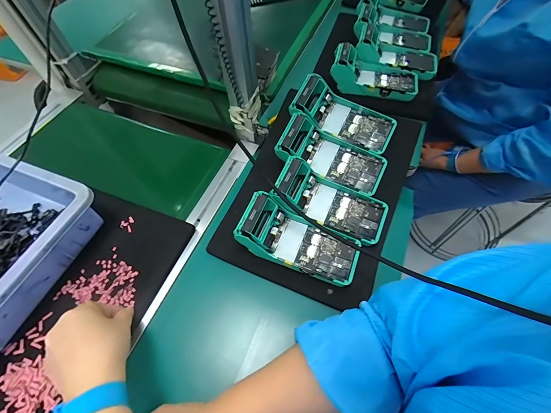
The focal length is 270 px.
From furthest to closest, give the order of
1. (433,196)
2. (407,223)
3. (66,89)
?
(433,196)
(66,89)
(407,223)

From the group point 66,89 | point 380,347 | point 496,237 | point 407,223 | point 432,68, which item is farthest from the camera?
point 496,237

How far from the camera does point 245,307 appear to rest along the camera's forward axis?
0.437 metres

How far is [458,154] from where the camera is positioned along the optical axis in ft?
2.118

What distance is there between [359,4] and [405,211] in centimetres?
46.7

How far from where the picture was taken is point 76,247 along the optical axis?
0.401 meters

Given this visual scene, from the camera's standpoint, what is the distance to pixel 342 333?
29.4 cm

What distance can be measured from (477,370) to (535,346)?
43 mm

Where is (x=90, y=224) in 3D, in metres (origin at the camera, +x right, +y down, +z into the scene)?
(-0.279, 0.027, 0.413)

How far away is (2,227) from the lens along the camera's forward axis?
0.424m

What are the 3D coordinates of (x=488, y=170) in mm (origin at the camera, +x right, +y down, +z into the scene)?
(470, -80, 605)

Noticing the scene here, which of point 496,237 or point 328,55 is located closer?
point 328,55

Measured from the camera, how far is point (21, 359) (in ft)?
1.137

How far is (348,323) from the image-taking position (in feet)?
0.987

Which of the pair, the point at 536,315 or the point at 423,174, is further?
the point at 423,174

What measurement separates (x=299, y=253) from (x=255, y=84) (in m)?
0.286

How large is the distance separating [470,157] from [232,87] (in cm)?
55.2

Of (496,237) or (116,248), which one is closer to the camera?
(116,248)

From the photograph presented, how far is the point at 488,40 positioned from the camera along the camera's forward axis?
1.600 ft

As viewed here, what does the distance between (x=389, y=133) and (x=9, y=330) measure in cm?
60.4

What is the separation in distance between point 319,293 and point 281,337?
10.3cm

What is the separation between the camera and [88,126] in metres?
0.705

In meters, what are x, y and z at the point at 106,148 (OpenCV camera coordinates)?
(-0.474, -0.164, 0.772)
